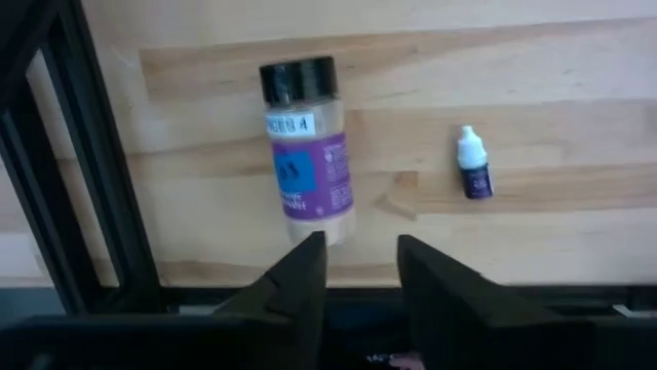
If I drag the purple-labelled jar at (304, 152) straight toward the tiny dropper bottle at (472, 163), which way does it move in the image, right or left?
Right
Suppose the tiny dropper bottle at (472, 163) moved straight down the image without any sideways drift. Would it end up in the left half of the frame?
No
